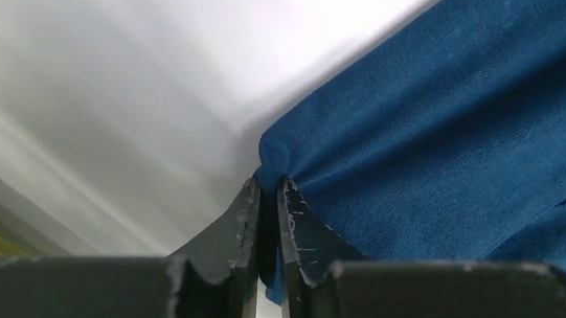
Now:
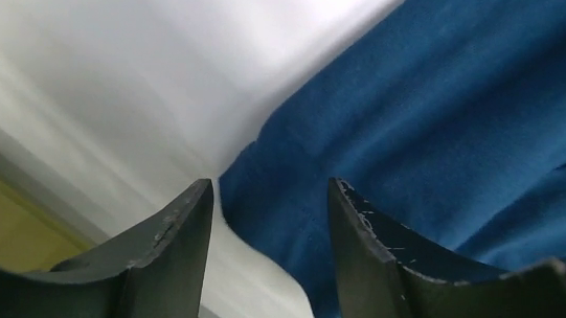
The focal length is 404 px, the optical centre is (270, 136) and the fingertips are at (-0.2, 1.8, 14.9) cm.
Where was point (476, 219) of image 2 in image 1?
[474, 244]
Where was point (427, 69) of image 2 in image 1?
[429, 95]
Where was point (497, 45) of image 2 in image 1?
[510, 71]
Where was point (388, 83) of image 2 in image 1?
[387, 107]
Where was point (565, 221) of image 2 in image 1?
out of view
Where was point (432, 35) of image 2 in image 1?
[439, 59]
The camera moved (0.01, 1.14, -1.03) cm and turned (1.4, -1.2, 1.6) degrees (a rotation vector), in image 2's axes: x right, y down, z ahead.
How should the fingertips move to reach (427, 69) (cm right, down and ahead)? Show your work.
In image 1: (429, 95)
Lens distortion: small
Without the rotation = (429, 95) rotated by (-1.4, 1.2, -1.6) degrees = (437, 100)
Shift in y = 100 - 69 = 31 px
Pixels from centre = 100 - 136 = -36 px
Depth = (focal length * move down - pixels from centre * move ahead) / shift = (404 * 1.14 - (-36) * (-1.03)) / 31 = (460.56 - 37.08) / 31 = 423.48 / 31 = 13.7 cm
Right of the camera = (x - centre x) * depth / focal length = (427 - 270) * 13.7 / 404 = 5.3 cm
Down from the camera = (y - centre y) * depth / focal length = (69 - 136) * 13.7 / 404 = -2.3 cm
Offset = (right, down, depth) - fingertips = (5.3, -2.3, 13.7) - (-0.2, 1.8, 14.9) = (5.5, -4.1, -1.2) cm
Is that point where the fingertips would close? no
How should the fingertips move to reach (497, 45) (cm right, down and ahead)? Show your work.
In image 1: (510, 71)
Lens distortion: small
Without the rotation = (510, 71) rotated by (-1.4, 1.2, -1.6) degrees = (519, 73)
Shift in y = 73 - 45 = 28 px
Pixels from centre = 73 - 136 = -63 px
Depth = (focal length * move down - pixels from centre * move ahead) / shift = (404 * 1.14 - (-63) * (-1.03)) / 28 = (460.56 - 64.89) / 28 = 395.67 / 28 = 14.1 cm
Right of the camera ~ 8.1 cm
Down from the camera ~ -3.2 cm
Offset = (right, down, depth) - fingertips = (8.1, -3.2, 14.1) - (-0.2, 1.8, 14.9) = (8.3, -5.0, -0.8) cm
Is that point where the fingertips would close? no
